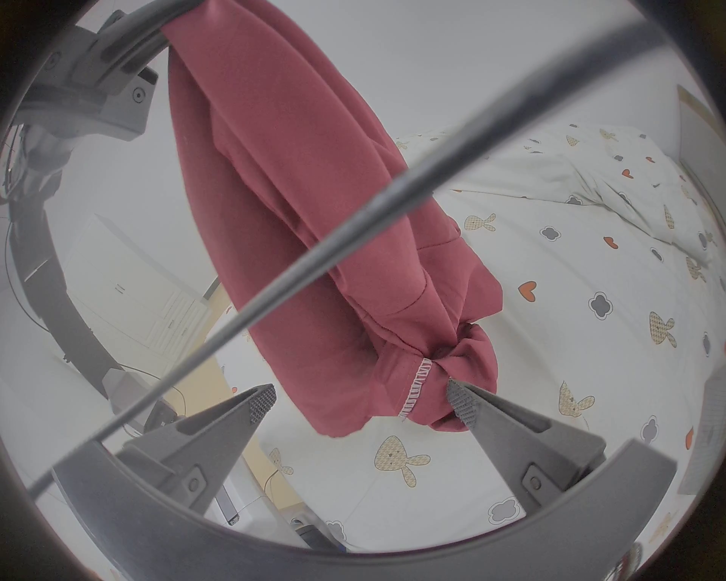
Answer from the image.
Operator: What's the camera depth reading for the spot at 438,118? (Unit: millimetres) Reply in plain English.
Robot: The depth of the spot at 438,118 is 743 mm.
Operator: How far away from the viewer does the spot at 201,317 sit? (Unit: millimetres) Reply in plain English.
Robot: The spot at 201,317 appears at a camera distance of 1900 mm.
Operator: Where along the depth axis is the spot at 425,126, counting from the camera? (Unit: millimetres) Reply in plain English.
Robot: The distance from the camera to the spot at 425,126 comes out to 818 mm.
